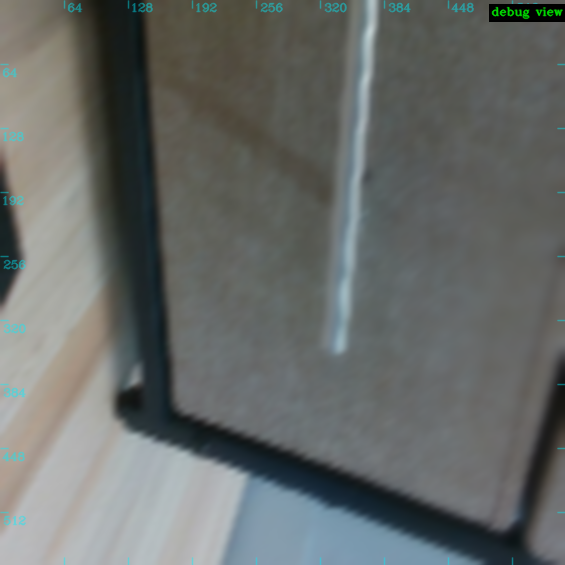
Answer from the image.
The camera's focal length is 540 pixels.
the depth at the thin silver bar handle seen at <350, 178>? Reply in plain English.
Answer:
Somewhere near 20.8 cm.
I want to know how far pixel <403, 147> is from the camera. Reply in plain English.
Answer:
About 22.8 cm.
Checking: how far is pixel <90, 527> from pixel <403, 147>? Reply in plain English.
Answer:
My estimate is 25.4 cm.
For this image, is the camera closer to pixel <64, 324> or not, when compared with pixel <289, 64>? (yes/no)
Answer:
No
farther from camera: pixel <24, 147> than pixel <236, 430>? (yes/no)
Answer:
No
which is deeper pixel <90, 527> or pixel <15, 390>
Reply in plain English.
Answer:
pixel <90, 527>
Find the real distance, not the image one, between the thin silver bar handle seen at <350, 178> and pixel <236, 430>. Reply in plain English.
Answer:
The distance is about 15.8 cm.
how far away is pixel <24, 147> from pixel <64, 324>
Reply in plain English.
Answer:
approx 7.5 cm
